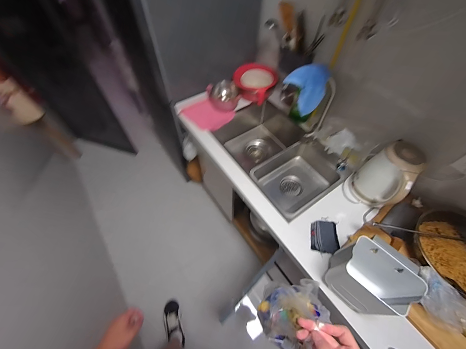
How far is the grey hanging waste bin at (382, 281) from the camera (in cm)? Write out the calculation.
Edge pixels: (330, 257), (407, 315)
Physical size ≈ 29.3 cm
Size in pixels = sqrt((407 - 330)^2 + (315 - 257)^2) = 96 px
Focal length ≈ 210 px
Distance = focal length * physical size / size in pixels = 210 * 29.3 / 96 = 64.1 cm
